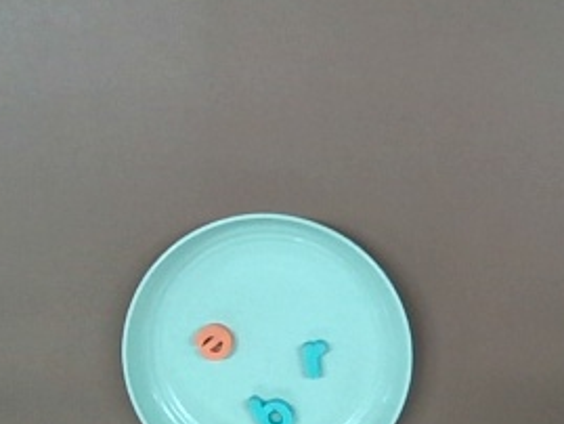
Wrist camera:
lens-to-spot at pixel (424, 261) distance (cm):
56
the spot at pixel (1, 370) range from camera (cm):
60
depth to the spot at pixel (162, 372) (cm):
58
